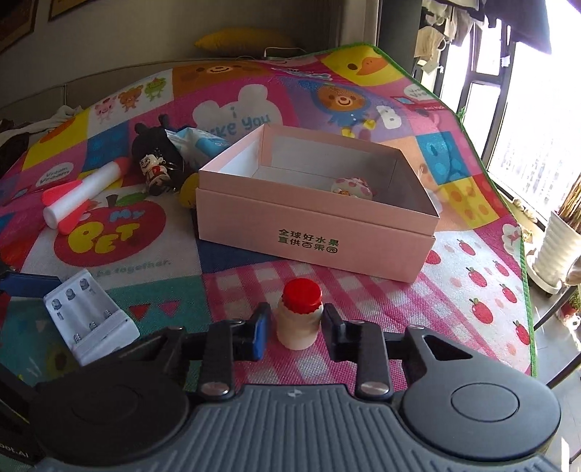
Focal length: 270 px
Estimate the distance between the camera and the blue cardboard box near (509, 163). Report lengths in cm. no blue cardboard box in this image
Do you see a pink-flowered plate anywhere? no
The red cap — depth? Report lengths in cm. 12.7
